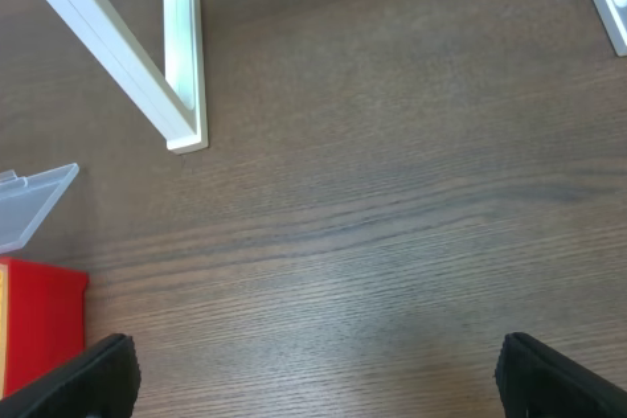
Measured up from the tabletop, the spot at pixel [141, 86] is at 6.0 centimeters.
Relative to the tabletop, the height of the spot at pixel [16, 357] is 5.4 centimeters.
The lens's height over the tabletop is 25.1 centimeters.
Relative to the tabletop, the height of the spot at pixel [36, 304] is 4.1 centimeters.
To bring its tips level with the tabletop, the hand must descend 15.0 centimeters.
